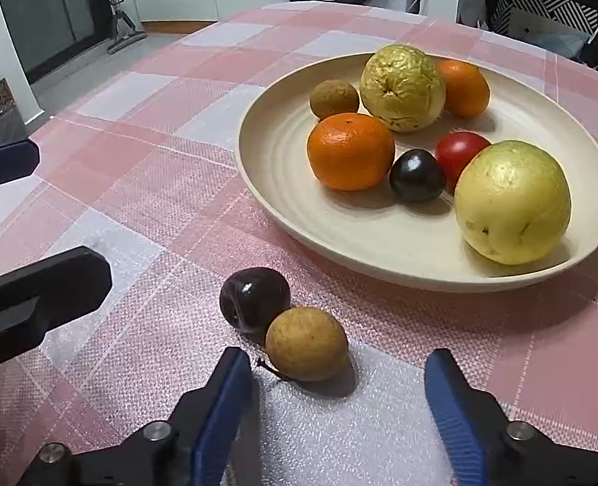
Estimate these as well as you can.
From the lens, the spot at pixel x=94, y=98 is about 31 centimetres away.
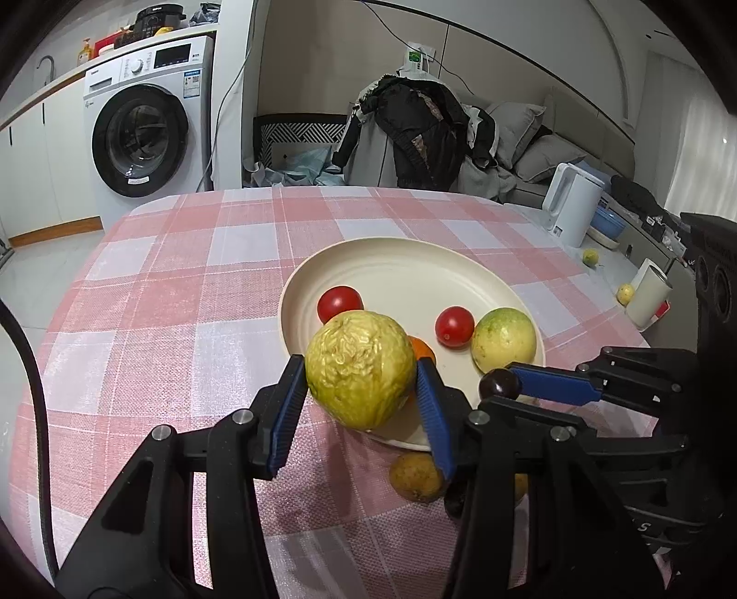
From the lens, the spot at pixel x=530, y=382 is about 13 centimetres away.
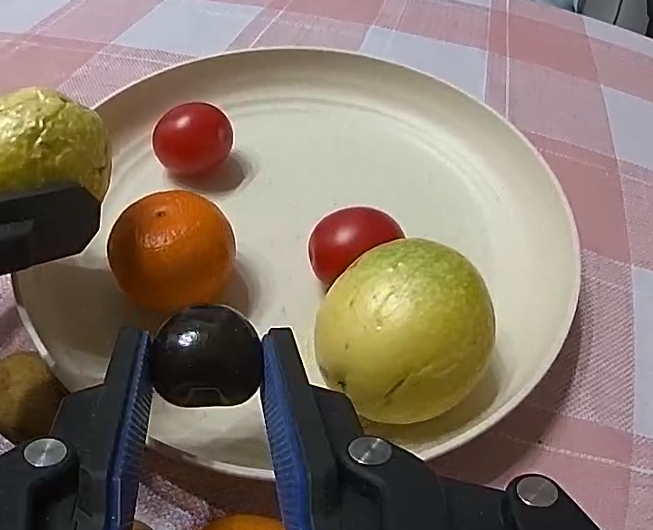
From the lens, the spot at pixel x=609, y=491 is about 15 centimetres away.
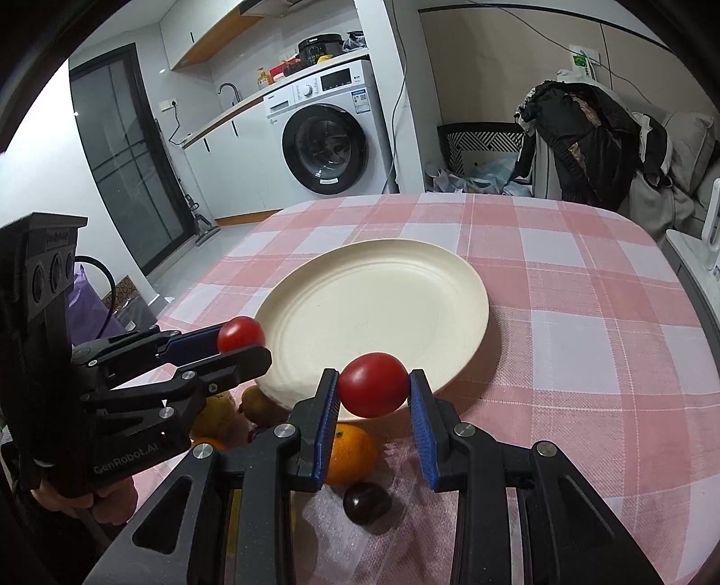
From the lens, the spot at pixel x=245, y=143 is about 135 centimetres away.
